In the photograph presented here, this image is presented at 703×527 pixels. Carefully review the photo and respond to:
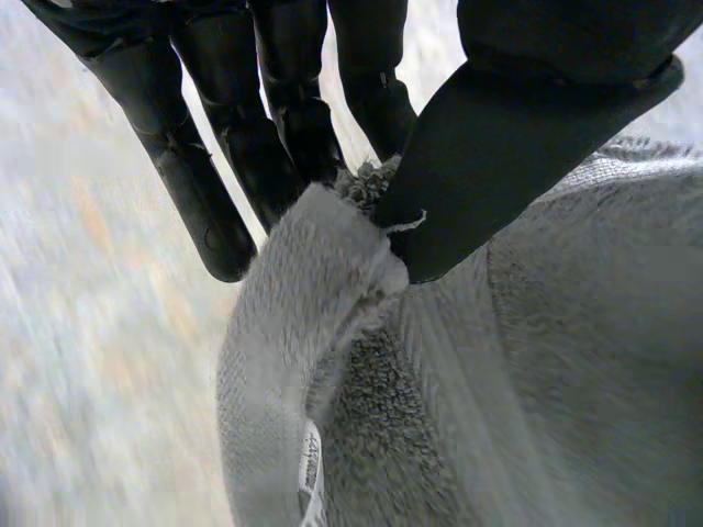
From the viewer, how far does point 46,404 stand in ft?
1.651

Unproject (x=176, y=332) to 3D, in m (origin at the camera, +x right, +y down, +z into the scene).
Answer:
(-0.217, 0.080, 0.529)

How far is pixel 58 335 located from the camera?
0.514 meters

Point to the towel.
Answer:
(441, 396)

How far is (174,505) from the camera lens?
0.503 m

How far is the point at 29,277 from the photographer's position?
1.701 feet

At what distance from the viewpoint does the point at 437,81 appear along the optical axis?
0.615m

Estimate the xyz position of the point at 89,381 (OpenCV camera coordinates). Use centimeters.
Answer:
(-31.4, 13.7, 51.1)

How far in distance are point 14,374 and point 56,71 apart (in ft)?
1.255

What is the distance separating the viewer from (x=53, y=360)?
51.0 cm

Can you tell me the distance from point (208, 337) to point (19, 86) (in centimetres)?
40.1

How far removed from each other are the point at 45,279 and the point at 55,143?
173mm

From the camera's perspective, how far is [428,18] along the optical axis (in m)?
0.625

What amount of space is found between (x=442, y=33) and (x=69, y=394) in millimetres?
688

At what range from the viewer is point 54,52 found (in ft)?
1.815
